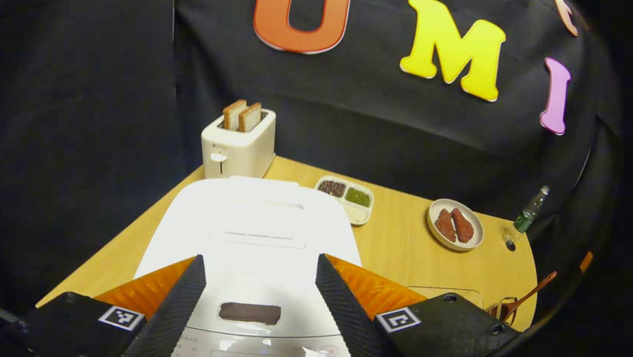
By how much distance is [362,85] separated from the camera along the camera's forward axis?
2.030 feet

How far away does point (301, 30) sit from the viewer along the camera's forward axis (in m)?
0.55

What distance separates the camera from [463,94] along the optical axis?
59.2 cm

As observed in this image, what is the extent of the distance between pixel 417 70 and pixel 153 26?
0.77 m

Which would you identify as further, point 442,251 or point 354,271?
point 442,251

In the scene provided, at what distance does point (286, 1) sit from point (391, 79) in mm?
382

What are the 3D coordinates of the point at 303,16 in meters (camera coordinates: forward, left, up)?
(0.525, 0.012, 0.495)

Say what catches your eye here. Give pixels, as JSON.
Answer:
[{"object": "white rice cooker", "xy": [256, 246]}]

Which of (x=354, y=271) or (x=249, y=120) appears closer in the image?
(x=354, y=271)

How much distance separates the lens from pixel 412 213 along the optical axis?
583mm

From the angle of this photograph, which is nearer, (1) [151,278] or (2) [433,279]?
(1) [151,278]

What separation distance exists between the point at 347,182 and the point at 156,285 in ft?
1.84

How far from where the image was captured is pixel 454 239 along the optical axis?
1.649 ft

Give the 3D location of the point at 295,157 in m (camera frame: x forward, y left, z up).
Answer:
(0.745, 0.063, 0.073)

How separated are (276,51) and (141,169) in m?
0.61

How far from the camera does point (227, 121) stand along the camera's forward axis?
1.539 feet

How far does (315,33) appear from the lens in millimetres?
551

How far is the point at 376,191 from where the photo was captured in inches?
25.00
